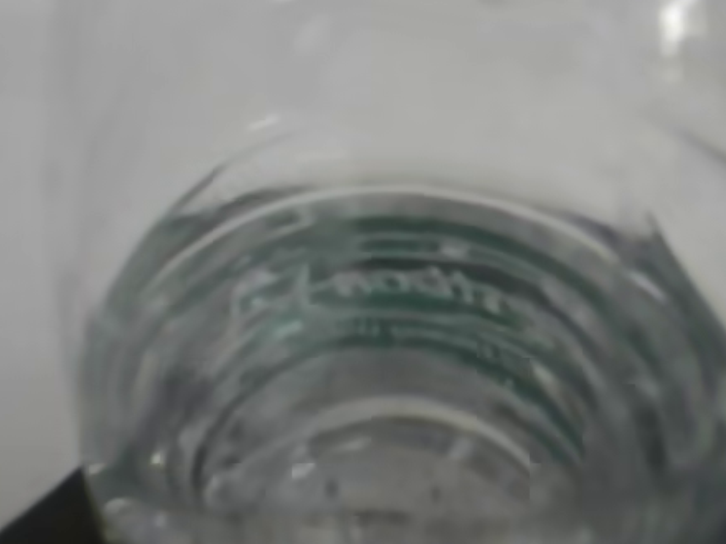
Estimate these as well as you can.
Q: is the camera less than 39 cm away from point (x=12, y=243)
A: Yes
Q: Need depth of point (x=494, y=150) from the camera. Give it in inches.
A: 11.6 in or so.
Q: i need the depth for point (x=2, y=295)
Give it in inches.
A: Around 8.5 in.
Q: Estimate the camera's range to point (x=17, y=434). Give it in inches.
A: It's roughly 7.0 in from the lens.
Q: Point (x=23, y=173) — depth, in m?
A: That's 0.265 m.
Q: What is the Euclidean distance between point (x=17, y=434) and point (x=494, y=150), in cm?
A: About 18.4 cm, straight-line.
